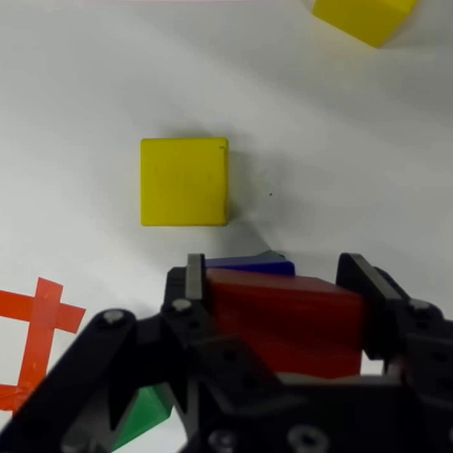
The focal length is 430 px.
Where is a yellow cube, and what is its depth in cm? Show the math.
Location: (184, 162)
Endpoints: (141, 181), (228, 181)
Size in pixels = 228 - 141 = 87 px
Actual size ~ 4.8 cm
Distance from the camera = focal length * actual size / size in pixels = 430 * 4.8 / 87 = 23.7 cm
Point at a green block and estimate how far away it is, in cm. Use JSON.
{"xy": [150, 413], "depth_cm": 24.1}
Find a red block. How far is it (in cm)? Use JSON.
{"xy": [296, 316], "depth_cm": 14.2}
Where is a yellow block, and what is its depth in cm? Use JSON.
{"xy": [368, 19], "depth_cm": 25.4}
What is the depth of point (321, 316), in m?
0.14
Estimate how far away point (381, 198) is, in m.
0.28
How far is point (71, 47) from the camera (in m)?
0.29
